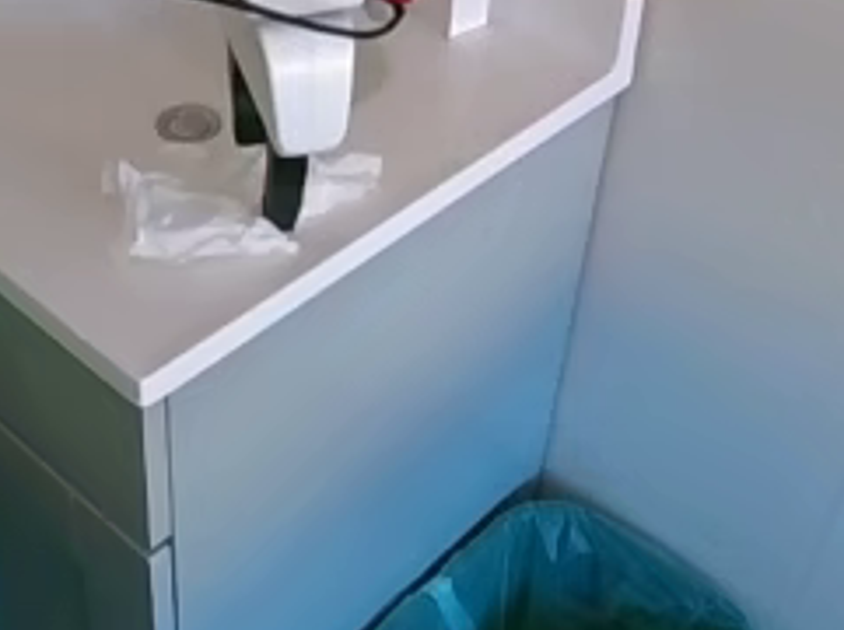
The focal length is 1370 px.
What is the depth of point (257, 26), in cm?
69.6
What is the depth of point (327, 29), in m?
0.70
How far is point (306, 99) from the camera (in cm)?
70.7
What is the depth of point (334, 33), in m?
0.70
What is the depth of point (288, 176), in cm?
78.9
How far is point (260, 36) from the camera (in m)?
0.69
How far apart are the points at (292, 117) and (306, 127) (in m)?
0.01
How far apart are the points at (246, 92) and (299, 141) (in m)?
0.15
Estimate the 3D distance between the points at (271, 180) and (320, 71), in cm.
10.7
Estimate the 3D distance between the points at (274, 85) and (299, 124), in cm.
2.7
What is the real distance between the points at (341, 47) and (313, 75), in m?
0.02
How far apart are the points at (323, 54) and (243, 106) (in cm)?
17.9
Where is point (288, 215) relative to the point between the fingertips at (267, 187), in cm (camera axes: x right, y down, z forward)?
1.4, 1.5, -4.7
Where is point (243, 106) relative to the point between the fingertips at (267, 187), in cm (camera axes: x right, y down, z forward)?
-1.6, -5.1, 1.0
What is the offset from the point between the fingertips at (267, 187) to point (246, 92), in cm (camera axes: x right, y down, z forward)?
-1.3, -5.9, 0.4
